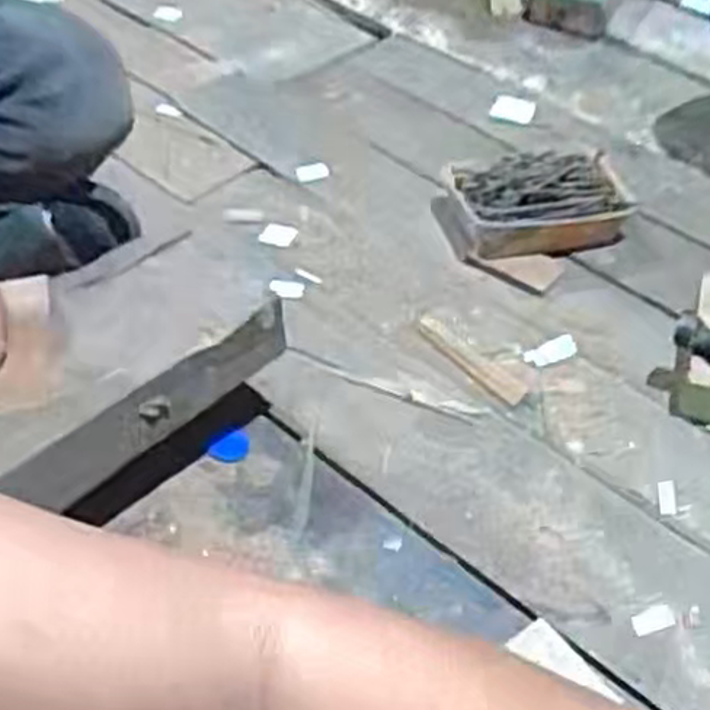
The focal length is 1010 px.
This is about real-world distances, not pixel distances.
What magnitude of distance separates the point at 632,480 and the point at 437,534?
17.0 centimetres

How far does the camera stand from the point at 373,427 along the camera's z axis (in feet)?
2.837

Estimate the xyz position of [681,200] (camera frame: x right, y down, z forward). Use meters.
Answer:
(0.348, -0.162, 1.071)

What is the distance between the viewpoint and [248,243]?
1.050 meters

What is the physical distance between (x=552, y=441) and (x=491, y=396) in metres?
0.074

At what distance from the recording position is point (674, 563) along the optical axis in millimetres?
745

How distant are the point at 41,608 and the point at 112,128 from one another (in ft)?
2.251

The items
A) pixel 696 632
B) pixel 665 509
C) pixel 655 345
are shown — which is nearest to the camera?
pixel 696 632

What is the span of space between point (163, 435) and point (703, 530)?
418mm

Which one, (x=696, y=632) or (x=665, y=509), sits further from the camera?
(x=665, y=509)

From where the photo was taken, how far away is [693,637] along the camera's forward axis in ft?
2.309

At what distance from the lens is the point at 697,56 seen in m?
1.233

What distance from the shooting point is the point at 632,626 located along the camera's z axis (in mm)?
717

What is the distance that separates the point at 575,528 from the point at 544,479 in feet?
0.177

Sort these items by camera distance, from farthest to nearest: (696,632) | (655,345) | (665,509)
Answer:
(655,345)
(665,509)
(696,632)

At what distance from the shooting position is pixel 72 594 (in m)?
0.264

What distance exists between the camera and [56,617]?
0.258 meters

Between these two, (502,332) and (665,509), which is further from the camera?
(502,332)

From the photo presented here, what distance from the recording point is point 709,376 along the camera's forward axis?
830mm

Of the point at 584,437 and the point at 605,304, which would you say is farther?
the point at 605,304

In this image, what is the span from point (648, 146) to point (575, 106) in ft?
0.301

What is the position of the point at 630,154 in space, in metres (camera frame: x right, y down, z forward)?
(0.306, -0.217, 1.122)

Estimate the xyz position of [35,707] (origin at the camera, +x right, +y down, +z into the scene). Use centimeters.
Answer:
(-7.8, 8.7, 24.9)
